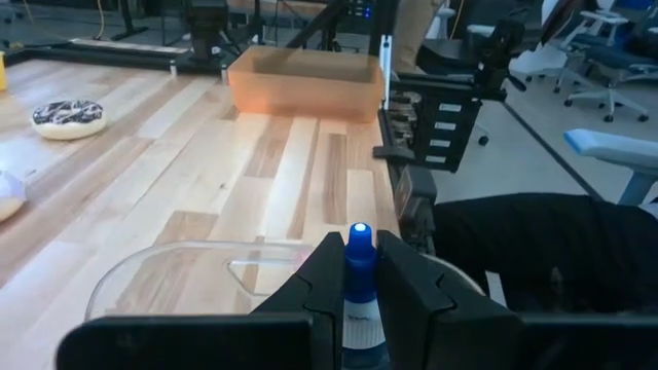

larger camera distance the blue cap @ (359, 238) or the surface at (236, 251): the surface at (236, 251)
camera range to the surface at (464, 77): 75.3 centimeters
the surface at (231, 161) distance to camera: 43.0 centimeters
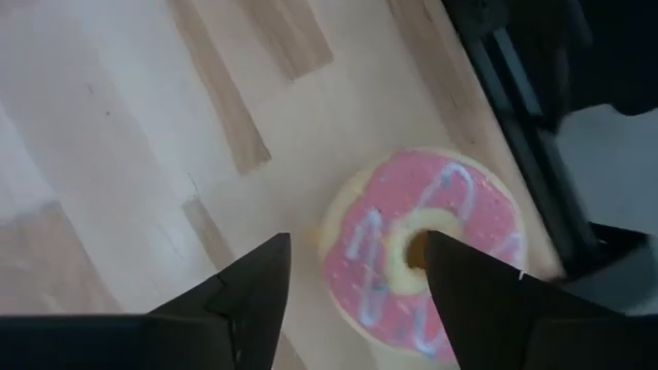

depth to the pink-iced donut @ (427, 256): 10.4 centimeters
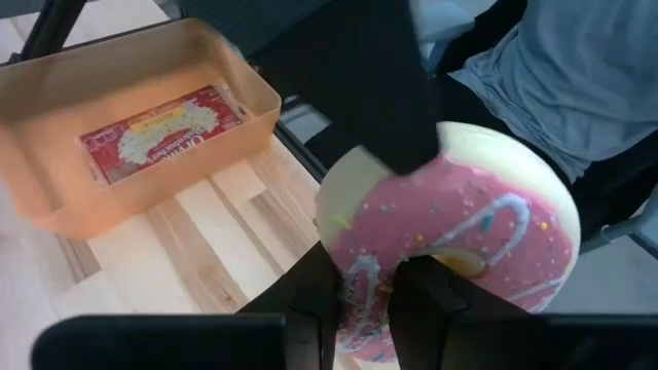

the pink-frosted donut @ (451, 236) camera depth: 7.6 centimeters
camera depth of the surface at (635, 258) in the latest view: 150.5 centimeters
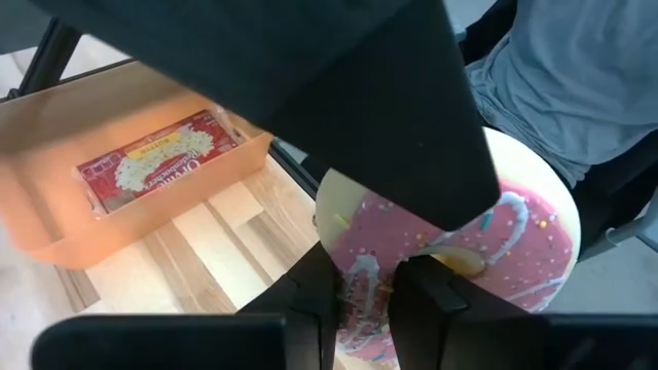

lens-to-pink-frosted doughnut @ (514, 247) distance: 7.8 centimeters
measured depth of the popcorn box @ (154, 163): 38.5 centimeters
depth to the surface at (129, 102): 41.8 centimeters
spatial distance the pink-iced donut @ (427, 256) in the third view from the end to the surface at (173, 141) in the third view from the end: 11.2 centimeters
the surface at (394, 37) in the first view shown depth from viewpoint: 66.5 centimeters
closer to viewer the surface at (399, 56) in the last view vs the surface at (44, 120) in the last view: the surface at (399, 56) in the last view
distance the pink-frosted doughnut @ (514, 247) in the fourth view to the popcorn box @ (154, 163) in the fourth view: 39.7 centimeters
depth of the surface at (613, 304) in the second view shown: 15.3 centimeters
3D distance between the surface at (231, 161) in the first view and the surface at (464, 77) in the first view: 58.1 centimeters
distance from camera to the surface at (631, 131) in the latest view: 68.9 centimeters
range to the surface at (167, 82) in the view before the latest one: 43.3 centimeters
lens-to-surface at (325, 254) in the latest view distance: 8.6 centimeters
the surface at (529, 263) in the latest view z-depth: 8.1 centimeters
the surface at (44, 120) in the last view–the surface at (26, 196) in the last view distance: 8.7 centimeters
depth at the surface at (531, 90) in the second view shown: 15.2 centimeters
